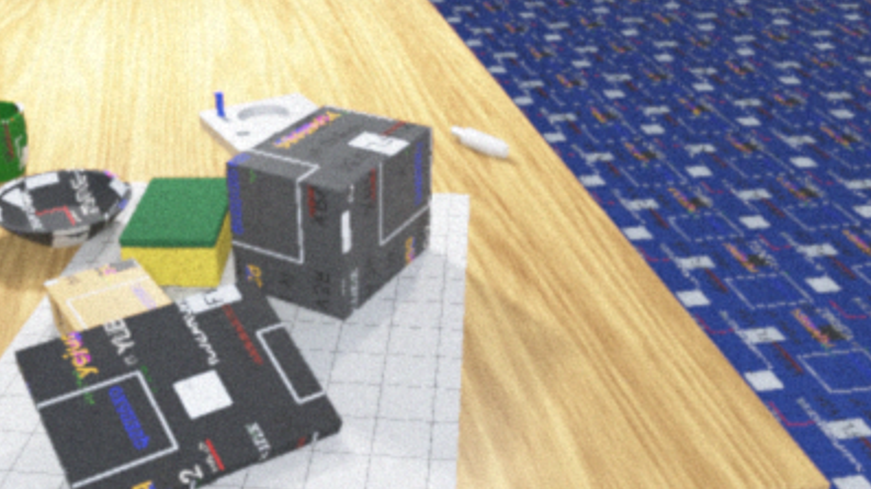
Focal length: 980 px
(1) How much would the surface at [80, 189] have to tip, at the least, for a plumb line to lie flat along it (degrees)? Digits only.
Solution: 46
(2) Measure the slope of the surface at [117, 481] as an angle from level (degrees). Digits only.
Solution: 21
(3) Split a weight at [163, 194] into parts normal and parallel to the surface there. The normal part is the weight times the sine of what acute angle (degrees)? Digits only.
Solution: 90
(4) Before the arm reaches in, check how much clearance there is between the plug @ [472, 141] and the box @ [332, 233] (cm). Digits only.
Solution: 14.0
